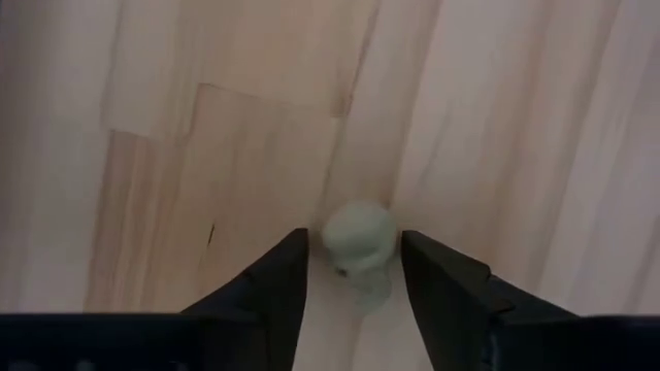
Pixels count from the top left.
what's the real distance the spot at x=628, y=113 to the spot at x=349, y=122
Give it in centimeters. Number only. 8.6
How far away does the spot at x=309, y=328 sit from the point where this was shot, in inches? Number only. 4.1
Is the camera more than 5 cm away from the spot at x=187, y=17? yes
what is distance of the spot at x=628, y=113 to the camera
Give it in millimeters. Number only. 101
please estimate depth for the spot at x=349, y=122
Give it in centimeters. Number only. 9.8
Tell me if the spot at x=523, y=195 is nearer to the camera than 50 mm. no
